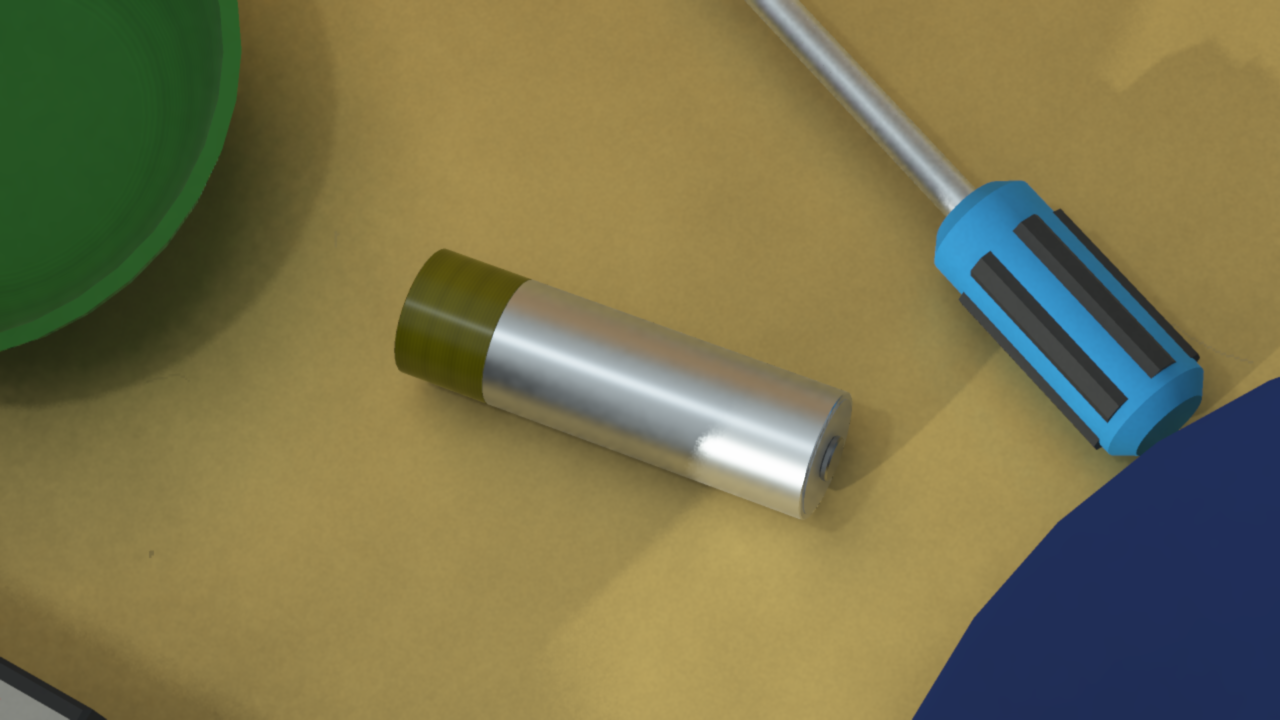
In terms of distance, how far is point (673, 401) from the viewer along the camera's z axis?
52.6 centimetres

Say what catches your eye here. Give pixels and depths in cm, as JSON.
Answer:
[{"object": "battery", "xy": [623, 382], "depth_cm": 52.8}]

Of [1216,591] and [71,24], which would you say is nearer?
[1216,591]

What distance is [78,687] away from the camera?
1.800ft

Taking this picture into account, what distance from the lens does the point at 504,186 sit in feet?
1.851

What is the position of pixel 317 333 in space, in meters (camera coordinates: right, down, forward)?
(-0.053, -0.004, 0.561)

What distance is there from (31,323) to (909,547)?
14.2 cm

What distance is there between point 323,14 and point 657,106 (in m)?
0.060

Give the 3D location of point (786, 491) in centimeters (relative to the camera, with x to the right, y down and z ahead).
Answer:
(2.2, 2.0, 52.3)

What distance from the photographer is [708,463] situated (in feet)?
1.728

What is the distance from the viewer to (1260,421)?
1.665ft

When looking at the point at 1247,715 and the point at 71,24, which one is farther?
the point at 71,24

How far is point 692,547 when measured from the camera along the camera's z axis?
54.0cm

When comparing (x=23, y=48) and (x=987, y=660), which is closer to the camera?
(x=987, y=660)

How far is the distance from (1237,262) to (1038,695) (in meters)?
0.082

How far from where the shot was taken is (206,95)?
0.559 meters

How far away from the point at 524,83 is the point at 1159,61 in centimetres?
10.4

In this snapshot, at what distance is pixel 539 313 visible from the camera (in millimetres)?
534
